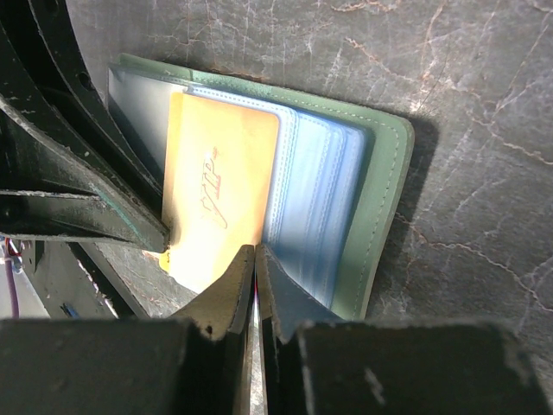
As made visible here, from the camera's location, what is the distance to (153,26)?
0.182m

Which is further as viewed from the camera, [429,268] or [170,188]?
[170,188]

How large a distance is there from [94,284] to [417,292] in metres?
0.258

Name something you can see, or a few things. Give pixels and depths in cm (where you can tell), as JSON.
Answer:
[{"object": "dark marbled table", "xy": [499, 130], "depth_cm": 9.8}, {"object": "clear plastic pockets", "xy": [318, 199]}, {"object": "pale sage-green bifold card holder", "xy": [383, 225], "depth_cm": 11.7}, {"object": "orange-tan plastic credit card", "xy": [219, 190], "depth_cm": 15.1}]

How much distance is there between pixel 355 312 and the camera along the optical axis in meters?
0.129

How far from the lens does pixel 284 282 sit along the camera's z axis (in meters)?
0.100

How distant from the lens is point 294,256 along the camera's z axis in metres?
0.136

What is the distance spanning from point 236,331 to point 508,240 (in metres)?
0.079

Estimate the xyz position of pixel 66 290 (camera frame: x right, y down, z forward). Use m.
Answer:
(-0.190, 0.075, 0.328)

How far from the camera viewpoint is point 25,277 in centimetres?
41.2

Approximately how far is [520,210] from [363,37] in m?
0.067

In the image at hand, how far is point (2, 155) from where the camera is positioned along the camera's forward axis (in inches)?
6.12

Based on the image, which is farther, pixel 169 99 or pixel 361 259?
pixel 169 99

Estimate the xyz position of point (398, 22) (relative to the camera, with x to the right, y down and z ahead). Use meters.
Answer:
(0.035, -0.053, 0.109)

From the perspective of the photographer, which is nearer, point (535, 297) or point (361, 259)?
point (535, 297)

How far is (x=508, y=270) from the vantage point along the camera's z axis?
10.3cm

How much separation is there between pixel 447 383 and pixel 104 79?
0.244 m

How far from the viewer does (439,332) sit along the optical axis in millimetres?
34
